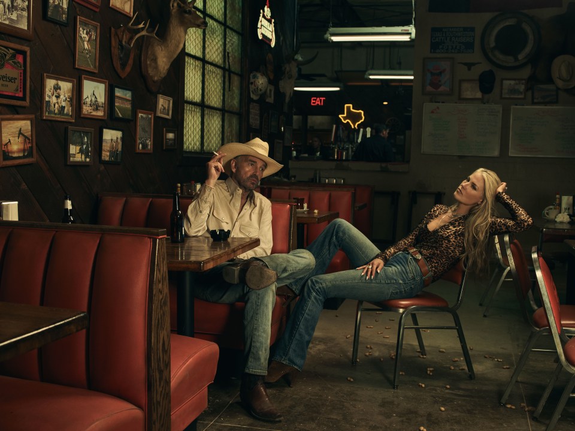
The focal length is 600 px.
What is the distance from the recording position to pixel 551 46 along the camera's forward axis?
7.90 meters

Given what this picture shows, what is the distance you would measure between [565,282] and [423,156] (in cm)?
261

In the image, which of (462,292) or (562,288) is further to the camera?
(562,288)

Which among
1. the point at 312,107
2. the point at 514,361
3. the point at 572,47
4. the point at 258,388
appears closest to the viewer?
the point at 258,388

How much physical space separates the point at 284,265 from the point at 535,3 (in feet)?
21.3

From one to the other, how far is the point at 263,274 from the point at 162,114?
2.57 metres

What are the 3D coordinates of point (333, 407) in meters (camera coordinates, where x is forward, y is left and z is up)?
(3.02, -0.23, -0.97)

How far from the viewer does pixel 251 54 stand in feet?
23.5

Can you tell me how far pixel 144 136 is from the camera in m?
4.68

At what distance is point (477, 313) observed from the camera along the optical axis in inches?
199

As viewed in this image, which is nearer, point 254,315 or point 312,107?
point 254,315

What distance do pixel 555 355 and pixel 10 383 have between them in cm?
339

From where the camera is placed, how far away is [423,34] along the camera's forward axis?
27.2 feet

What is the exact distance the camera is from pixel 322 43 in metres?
15.5

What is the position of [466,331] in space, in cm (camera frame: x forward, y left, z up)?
(449, -134, -87)

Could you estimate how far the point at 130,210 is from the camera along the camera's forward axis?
3885 mm

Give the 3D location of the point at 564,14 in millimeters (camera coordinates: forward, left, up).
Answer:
(7844, -3626, 2634)

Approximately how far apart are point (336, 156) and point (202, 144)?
4.15 meters

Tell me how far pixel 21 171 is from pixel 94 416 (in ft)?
6.87

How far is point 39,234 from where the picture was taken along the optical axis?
2002 millimetres

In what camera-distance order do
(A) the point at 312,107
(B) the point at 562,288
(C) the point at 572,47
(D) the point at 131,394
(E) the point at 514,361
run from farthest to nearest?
(A) the point at 312,107 → (C) the point at 572,47 → (B) the point at 562,288 → (E) the point at 514,361 → (D) the point at 131,394

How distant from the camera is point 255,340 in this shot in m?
2.89

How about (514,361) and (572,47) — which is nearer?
(514,361)
